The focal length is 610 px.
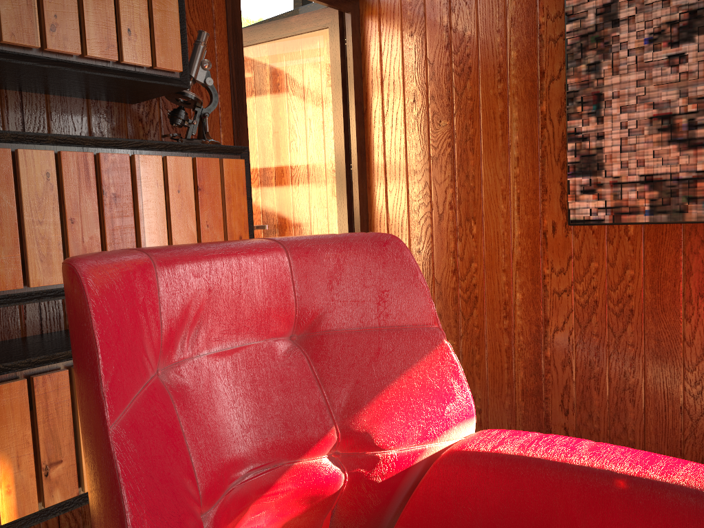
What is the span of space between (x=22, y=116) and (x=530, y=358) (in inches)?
74.1

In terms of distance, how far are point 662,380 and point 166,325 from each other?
1.82 metres

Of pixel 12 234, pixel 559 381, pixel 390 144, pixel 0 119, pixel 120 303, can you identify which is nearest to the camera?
pixel 120 303

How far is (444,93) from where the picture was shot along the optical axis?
2473 mm

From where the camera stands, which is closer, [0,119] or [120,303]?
[120,303]

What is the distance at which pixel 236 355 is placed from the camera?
90cm

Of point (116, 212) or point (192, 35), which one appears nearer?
point (116, 212)

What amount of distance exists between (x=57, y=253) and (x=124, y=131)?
1.97 ft

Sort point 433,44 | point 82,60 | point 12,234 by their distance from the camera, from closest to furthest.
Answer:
1. point 12,234
2. point 82,60
3. point 433,44

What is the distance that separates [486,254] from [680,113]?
2.74 ft

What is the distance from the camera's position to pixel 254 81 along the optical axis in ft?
9.82

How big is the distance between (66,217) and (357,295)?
2.75 ft

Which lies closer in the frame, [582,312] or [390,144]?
[582,312]

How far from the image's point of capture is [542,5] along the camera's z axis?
85.9 inches

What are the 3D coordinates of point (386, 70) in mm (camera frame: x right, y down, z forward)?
(151, -840, 2647)

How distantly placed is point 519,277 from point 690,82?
2.84ft

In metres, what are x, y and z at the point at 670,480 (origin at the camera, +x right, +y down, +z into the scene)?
(0.38, 0.26, 0.73)

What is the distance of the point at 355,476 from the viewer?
0.94 meters

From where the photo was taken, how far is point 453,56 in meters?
2.43

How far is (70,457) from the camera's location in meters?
1.45

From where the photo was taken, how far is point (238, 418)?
34.7 inches

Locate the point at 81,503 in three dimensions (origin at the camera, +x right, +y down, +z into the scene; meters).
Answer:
(-0.66, 0.59, 1.50)

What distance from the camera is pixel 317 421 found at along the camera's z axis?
93cm
